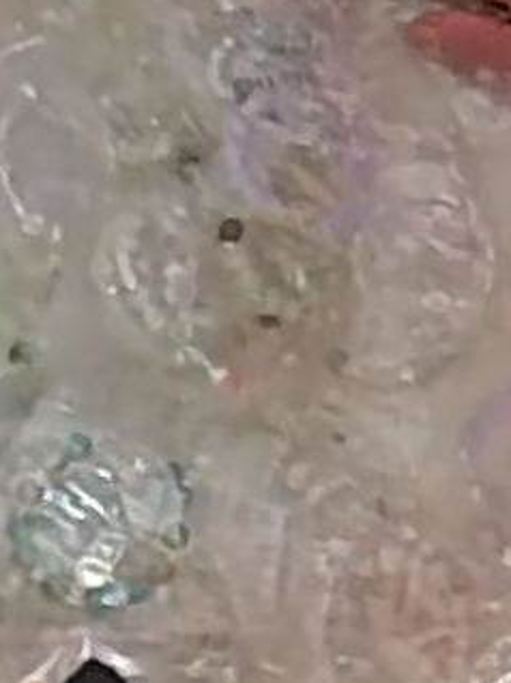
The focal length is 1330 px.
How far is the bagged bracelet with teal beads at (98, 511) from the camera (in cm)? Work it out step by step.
Opposite edges: (23, 492), (188, 545)
Real span ≈ 5.9 cm
Span in the image = sqrt((188 - 23)^2 + (545 - 492)^2) = 173 px
Distance from the camera = focal length * real span / span in the image = 1330 * 5.9 / 173 = 45.4 cm
